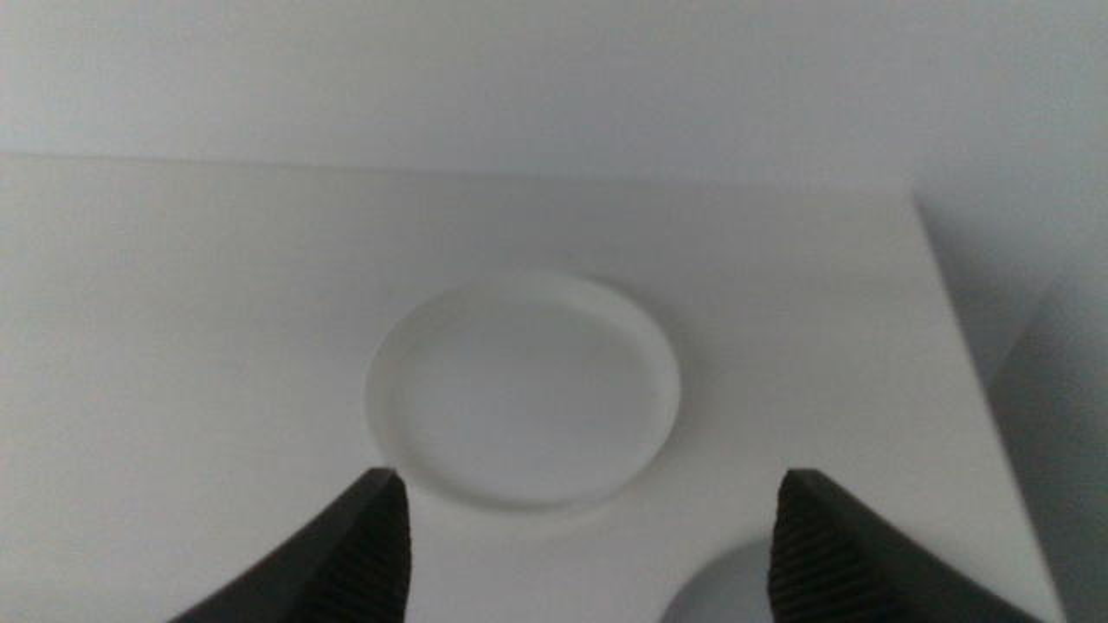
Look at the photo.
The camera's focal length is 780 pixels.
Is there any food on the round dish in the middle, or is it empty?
It's empty
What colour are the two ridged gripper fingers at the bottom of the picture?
Black
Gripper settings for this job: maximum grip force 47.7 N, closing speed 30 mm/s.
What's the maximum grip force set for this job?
The maximum grip force is set to 47.7 N.
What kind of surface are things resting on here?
A plain, pale flat surface
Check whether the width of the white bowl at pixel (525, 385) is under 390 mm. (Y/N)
Y
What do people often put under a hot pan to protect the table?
A trivet
